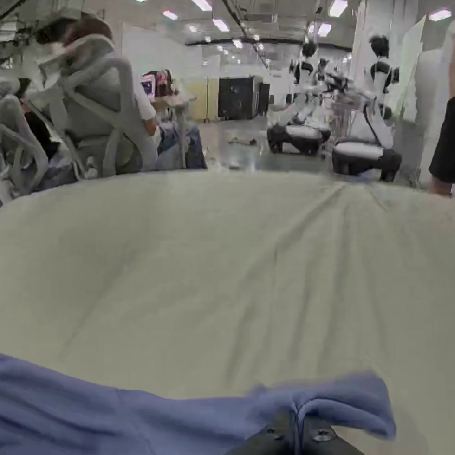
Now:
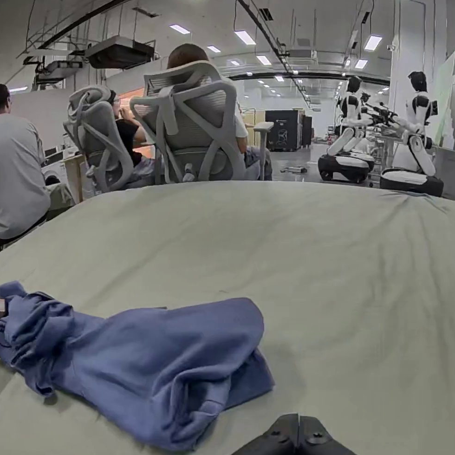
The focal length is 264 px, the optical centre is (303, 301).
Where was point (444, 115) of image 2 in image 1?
[407, 85]
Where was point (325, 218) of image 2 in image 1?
[199, 243]
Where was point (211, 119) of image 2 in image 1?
[107, 103]
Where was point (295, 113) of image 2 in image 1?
[251, 81]
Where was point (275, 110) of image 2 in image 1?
[229, 78]
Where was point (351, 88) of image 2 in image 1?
[306, 53]
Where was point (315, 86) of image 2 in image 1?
[277, 52]
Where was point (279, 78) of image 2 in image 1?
[237, 44]
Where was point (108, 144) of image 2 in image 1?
[19, 140]
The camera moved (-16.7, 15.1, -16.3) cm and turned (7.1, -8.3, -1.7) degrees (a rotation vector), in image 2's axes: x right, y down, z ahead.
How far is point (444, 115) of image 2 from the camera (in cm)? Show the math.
In image 1: (407, 85)
Lens distortion: too large to triangulate
Estimated depth ~ 246.6 cm
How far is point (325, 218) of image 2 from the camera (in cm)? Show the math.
In image 1: (199, 243)
Lens distortion: too large to triangulate
Estimated depth ~ 61.8 cm
